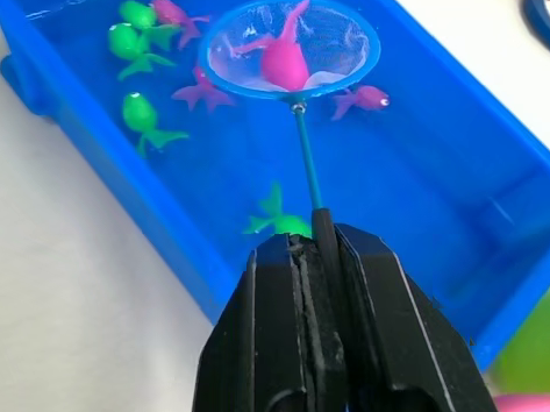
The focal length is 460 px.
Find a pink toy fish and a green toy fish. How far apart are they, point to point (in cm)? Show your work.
Pink toy fish: at (368, 98), depth ≈ 28.9 cm
Green toy fish: at (140, 115), depth ≈ 24.1 cm
Gap in the image plane ≈ 13.1 cm
Depth gap = 28.9 − 24.1 = 4.8 cm
Distance = √(gap in the image plane² + depth gap²) = √(13.1² + 4.8²) = 14.0 cm
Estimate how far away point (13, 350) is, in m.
0.207
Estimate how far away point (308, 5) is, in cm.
19.8
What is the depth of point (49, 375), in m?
0.207
